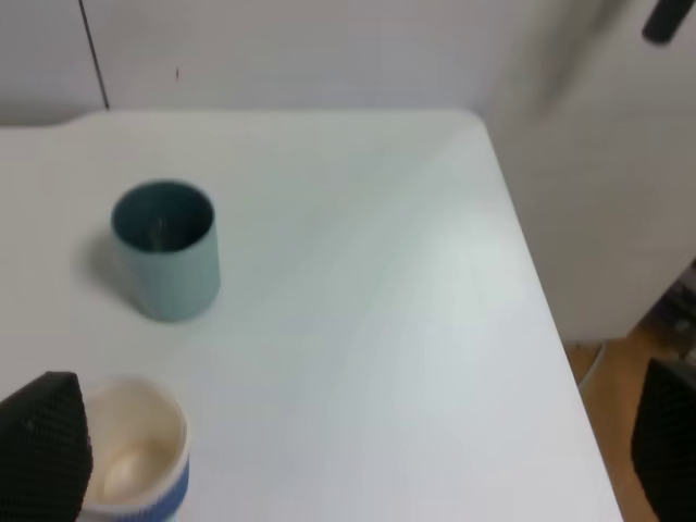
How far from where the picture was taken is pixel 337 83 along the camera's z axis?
0.704m

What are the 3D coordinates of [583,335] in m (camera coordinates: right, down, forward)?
(0.448, 0.142, 1.281)

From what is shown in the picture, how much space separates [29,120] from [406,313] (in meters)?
0.435

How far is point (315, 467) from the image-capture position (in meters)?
0.487

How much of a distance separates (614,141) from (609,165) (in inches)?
1.78

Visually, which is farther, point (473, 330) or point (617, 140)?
point (617, 140)

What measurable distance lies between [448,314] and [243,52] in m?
0.325

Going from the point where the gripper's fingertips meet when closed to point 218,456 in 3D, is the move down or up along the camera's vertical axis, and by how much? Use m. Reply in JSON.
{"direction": "down", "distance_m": 0.111}

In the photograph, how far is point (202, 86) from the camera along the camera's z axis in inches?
26.74

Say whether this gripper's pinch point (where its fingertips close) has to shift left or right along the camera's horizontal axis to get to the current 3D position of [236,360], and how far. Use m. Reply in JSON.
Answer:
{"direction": "left", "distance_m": 0.095}

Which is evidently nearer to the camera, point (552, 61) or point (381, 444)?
point (381, 444)

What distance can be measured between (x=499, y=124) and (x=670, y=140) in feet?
0.820

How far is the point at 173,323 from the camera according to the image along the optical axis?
21.50 inches

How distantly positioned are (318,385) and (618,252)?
710 mm

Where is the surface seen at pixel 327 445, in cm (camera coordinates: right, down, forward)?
(-1.7, 13.8, 49.9)

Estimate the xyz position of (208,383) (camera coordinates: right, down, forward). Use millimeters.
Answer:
(-111, 95, 519)

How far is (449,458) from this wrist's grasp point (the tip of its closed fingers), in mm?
410

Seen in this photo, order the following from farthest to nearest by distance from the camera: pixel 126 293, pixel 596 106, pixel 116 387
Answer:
pixel 596 106, pixel 126 293, pixel 116 387

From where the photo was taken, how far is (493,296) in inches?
24.47

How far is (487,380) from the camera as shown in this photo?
557 millimetres

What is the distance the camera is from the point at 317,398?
0.525 m

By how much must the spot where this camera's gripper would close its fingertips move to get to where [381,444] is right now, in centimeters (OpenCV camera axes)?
(2.1, 10.9, 38.5)

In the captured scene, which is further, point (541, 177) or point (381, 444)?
point (541, 177)

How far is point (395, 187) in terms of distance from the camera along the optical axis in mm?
708

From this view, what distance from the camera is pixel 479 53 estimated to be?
703mm

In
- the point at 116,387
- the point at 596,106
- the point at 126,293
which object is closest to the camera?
the point at 116,387

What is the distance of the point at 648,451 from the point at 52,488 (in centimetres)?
10.1
